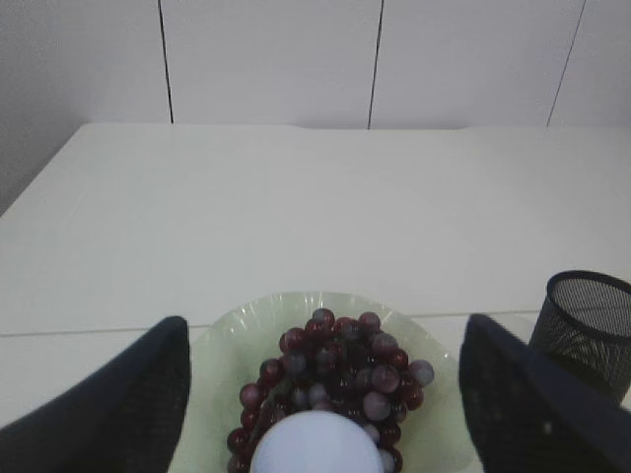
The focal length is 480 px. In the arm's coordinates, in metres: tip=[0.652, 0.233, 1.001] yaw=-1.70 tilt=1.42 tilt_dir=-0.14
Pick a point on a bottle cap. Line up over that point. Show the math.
Bottle cap: pixel (318, 444)
Where the gripper would land: (311, 460)
Gap right in the picture ≈ 0.001 m
Gap up in the picture ≈ 0.005 m
Picture right, in the arm's axes = (cos(yaw), sin(yaw)) = (cos(-1.70), sin(-1.70)) = (-0.129, -0.992)
Picture up, in the arm's axes = (-sin(yaw), cos(yaw)) = (0.992, -0.129)
Move = gap right × picture right + gap up × picture up = 0.001 × (-0.129, -0.992) + 0.005 × (0.992, -0.129) = (0.005, -0.002) m
New position = tip + move = (0.652, 0.233) + (0.005, -0.002) = (0.657, 0.231) m
Length of the move = √(0.005² + (-0.002)²) = 0.005 m
Already lined up (within 0.02 m)? 0.005 < 0.02, so yes
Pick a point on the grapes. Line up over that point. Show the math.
Grapes: pixel (339, 371)
Where the gripper would land: (311, 460)
Gap right in the picture ≈ 0.029 m
Gap up in the picture ≈ 0.166 m
Picture right, in the arm's axes = (cos(yaw), sin(yaw)) = (cos(-1.70), sin(-1.70)) = (-0.129, -0.992)
Picture up, in the arm's axes = (-sin(yaw), cos(yaw)) = (0.992, -0.129)
Move = gap right × picture right + gap up × picture up = 0.029 × (-0.129, -0.992) + 0.166 × (0.992, -0.129) = (0.161, -0.050) m
New position = tip + move = (0.652, 0.233) + (0.161, -0.050) = (0.813, 0.183) m
Length of the move = √(0.161² + (-0.050)²) = 0.169 m
Already lined up (within 0.02 m)? 0.169 ≥ 0.02, so no
